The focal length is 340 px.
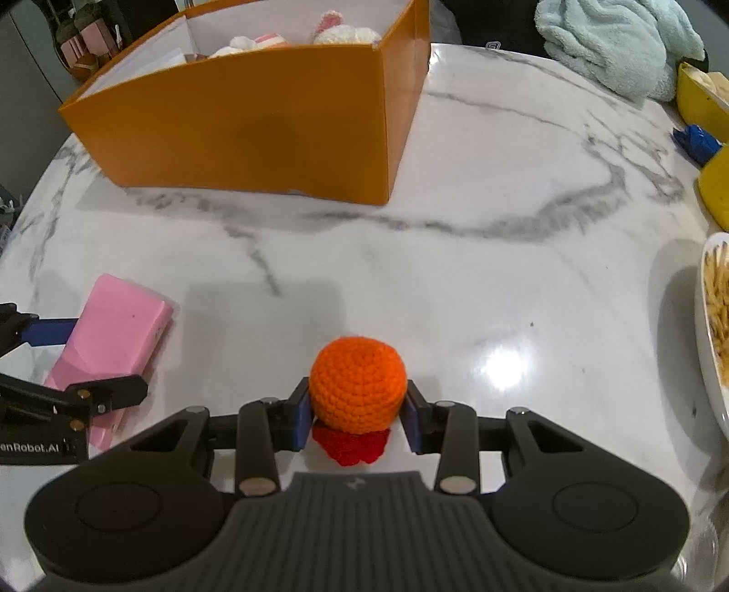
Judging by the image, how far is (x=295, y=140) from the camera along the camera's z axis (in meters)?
0.179

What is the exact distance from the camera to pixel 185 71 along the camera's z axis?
0.138m

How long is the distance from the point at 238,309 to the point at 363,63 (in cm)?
15.8

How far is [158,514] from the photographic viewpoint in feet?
0.137

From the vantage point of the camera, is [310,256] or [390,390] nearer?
[390,390]

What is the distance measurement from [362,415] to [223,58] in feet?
0.591

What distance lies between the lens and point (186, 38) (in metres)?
0.272

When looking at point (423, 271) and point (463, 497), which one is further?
point (423, 271)

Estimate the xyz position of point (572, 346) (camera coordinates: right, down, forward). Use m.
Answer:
(0.122, 0.025, 0.170)

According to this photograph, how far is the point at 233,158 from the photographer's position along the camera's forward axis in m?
0.205

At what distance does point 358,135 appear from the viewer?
0.167 metres

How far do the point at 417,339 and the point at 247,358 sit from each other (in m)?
0.098

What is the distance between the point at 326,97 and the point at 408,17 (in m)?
0.089

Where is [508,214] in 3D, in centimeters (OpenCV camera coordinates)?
(10.1, -6.2, 21.5)

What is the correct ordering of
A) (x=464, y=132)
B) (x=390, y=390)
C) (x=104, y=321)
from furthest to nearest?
(x=464, y=132)
(x=104, y=321)
(x=390, y=390)

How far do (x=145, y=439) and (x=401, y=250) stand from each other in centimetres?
17.7

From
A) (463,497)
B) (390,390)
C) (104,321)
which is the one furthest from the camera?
(104,321)

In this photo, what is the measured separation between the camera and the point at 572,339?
0.563ft

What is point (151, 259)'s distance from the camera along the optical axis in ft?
0.739

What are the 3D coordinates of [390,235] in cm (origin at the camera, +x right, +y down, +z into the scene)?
(1.8, -4.4, 21.6)

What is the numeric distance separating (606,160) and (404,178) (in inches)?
7.90

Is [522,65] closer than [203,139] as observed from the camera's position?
No

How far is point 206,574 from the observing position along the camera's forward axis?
1.25 inches
